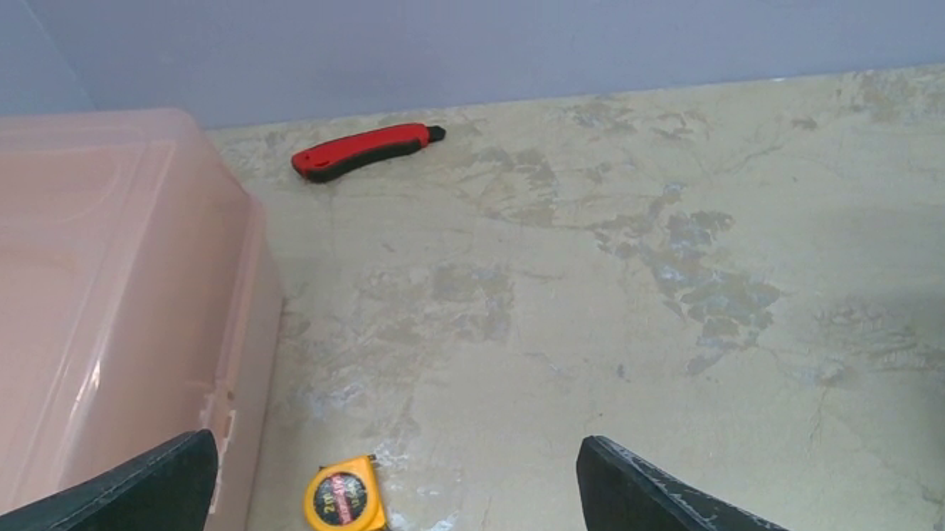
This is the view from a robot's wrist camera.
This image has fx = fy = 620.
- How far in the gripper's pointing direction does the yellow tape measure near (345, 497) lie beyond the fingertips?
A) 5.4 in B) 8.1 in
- A) 5.4 in
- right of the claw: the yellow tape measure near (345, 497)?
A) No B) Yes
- A) No
